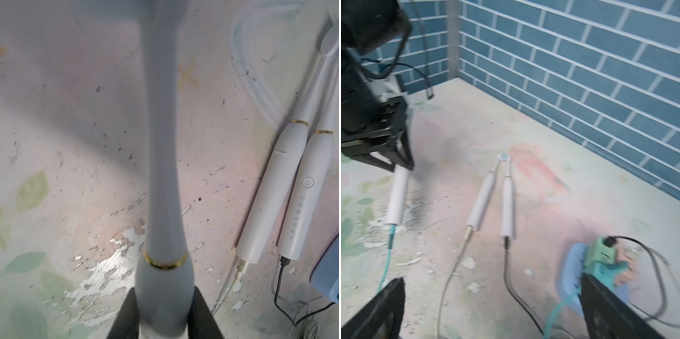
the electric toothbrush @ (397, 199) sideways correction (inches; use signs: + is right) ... -5
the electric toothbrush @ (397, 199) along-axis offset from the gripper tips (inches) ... 7
